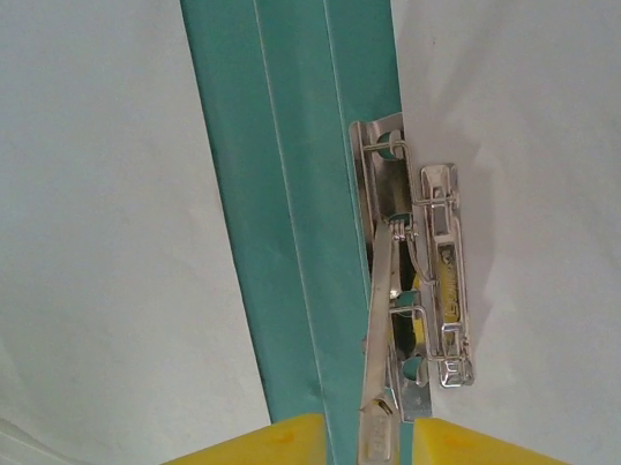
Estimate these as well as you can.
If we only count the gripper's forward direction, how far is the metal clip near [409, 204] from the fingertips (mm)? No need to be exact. Counting only the direction the gripper points, the metal clip near [409, 204] is ahead of the jaw tips by 58 mm.
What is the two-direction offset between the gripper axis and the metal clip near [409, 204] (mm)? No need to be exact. To center the metal clip near [409, 204] on the tool axis, the gripper moves 11 mm right and 32 mm up.
